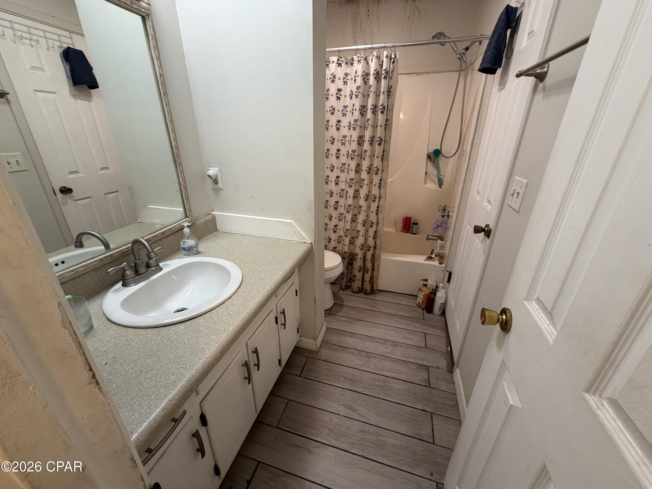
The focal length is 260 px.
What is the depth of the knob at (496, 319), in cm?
68.7
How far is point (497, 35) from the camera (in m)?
1.253
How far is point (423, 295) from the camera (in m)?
2.124
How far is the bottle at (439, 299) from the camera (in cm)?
206.8
